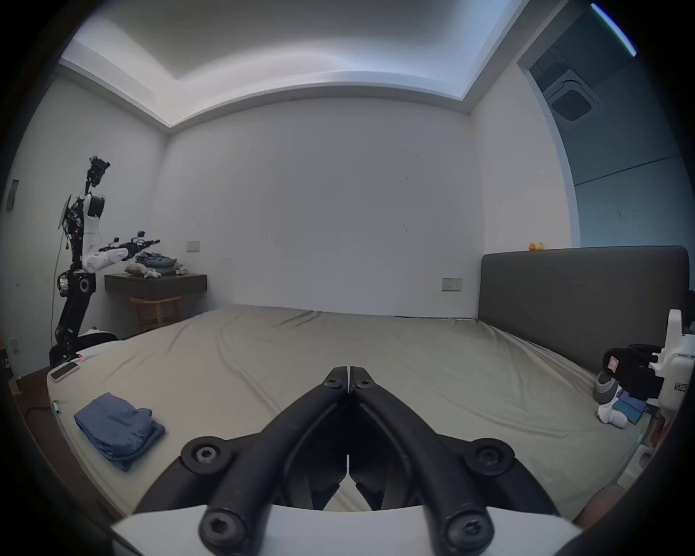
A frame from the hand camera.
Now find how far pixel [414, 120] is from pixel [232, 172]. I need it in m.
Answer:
1.60 m.
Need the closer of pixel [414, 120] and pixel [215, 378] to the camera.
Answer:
Pixel [215, 378].
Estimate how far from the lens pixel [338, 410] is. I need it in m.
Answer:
0.08 m.
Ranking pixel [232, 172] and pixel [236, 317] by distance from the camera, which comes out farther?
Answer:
Pixel [232, 172].
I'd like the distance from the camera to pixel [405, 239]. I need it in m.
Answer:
1.42 m.
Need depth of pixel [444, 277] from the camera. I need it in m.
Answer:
1.42 m.
